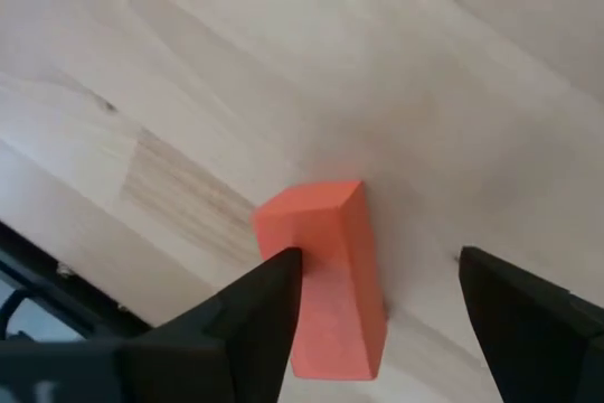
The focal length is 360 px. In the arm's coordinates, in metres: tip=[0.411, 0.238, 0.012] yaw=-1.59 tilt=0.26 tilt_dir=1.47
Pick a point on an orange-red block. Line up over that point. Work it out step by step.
Orange-red block: pixel (312, 218)
Where the gripper would land: (398, 234)
Gap right in the picture ≈ -0.021 m
Gap up in the picture ≈ 0.015 m
Picture right, in the arm's axes = (cos(yaw), sin(yaw)) = (cos(-1.59), sin(-1.59)) = (-0.019, -1.000)
Picture up, in the arm's axes = (-sin(yaw), cos(yaw)) = (1.000, -0.019)
Move = gap right * picture right + gap up * picture up = -0.021 * (-0.019, -1.000) + 0.015 * (1.000, -0.019) = (0.015, 0.021) m
Target = tip + move = (0.411, 0.238) + (0.015, 0.021) = (0.426, 0.259) m
Distance to move = sqrt(0.015^2 + 0.021^2) = 0.026 m
Lined up to begin with (within 0.02 m)? 0.026 >= 0.02, so no
